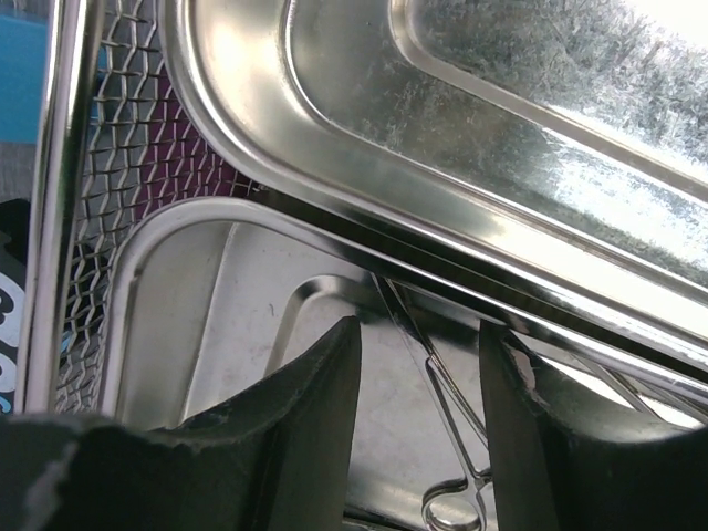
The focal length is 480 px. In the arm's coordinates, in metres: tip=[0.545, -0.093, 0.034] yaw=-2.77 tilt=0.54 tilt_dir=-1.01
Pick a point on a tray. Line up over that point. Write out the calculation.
Tray: at (587, 143)
Spot straight below the gripper: (422, 312)
Gap right in the picture ≈ 0.047 m
Gap up in the picture ≈ 0.055 m
Picture right, in the arm's axes = (cos(yaw), sin(yaw)) = (cos(-2.77), sin(-2.77)) = (-0.932, -0.363)
Picture up, in the arm's axes = (-sin(yaw), cos(yaw)) = (0.363, -0.932)
Move = gap right × picture right + gap up × picture up = 0.047 × (-0.932, -0.363) + 0.055 × (0.363, -0.932) = (-0.024, -0.068) m
Target = tip + move = (0.545, -0.093) + (-0.024, -0.068) = (0.521, -0.161) m
Distance to move = √((-0.024)² + (-0.068)²) = 0.072 m
Lined up to begin with (within 0.02 m)? 0.072 ≥ 0.02, so no
